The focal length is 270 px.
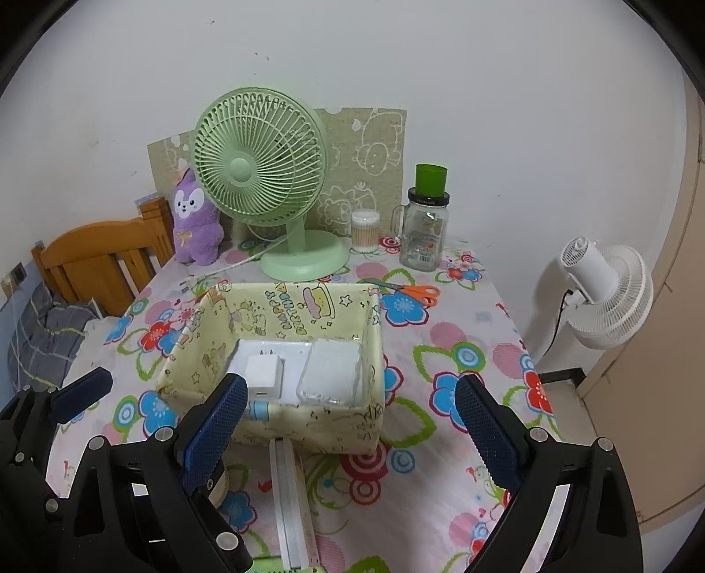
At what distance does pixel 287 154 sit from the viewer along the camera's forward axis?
0.292 metres

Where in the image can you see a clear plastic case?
[331,370]

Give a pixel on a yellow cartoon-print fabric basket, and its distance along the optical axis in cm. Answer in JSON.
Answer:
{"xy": [308, 425], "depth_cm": 19.3}

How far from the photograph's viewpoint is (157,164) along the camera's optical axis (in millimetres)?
469

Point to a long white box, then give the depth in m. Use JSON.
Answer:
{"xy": [289, 498], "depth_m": 0.169}

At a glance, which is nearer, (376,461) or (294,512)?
(294,512)

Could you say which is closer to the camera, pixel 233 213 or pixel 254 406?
pixel 254 406

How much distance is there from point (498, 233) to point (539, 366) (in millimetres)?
748

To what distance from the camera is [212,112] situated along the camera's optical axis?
0.866 feet

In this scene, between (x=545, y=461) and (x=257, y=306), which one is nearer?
(x=545, y=461)

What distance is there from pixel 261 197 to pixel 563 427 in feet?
4.624

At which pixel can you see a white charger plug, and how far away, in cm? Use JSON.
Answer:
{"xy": [261, 373], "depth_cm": 28.3}

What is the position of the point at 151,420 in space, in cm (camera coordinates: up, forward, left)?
(-14.9, 25.0, 25.1)

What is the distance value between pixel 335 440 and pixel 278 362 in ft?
0.406

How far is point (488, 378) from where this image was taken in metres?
0.302

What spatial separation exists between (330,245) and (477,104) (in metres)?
0.429

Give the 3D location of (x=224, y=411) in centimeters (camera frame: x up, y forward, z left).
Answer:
(-4.0, 8.7, 4.7)

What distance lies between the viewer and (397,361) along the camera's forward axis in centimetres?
33.1

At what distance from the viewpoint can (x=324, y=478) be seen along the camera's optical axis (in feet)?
0.722

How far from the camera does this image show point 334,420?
0.185 meters

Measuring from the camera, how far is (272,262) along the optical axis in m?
0.485
